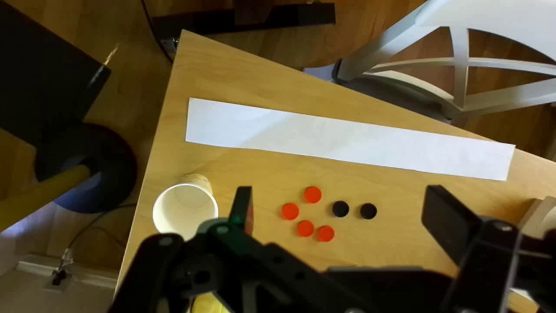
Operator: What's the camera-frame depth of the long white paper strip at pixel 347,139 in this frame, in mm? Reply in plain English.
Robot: The range from the camera to the long white paper strip at pixel 347,139 is 579 mm.
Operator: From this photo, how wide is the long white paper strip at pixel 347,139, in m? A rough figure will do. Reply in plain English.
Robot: The real width of the long white paper strip at pixel 347,139 is roughly 0.07 m.
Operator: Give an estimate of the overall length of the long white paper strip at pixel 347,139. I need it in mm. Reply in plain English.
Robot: The object referred to as the long white paper strip at pixel 347,139 is roughly 623 mm long.
